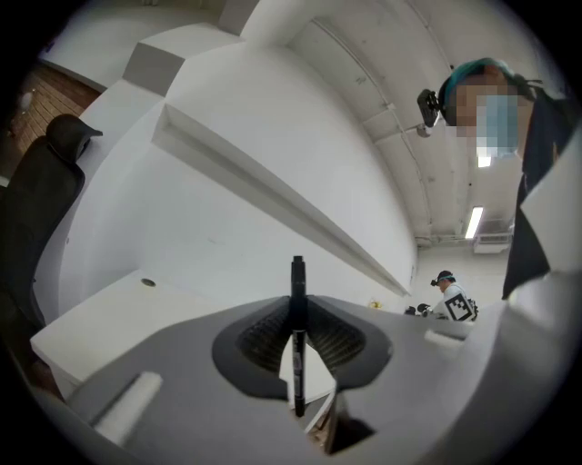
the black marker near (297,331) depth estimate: 10cm.
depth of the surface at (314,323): 9cm.
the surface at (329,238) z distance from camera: 113cm.
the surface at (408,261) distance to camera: 242cm.
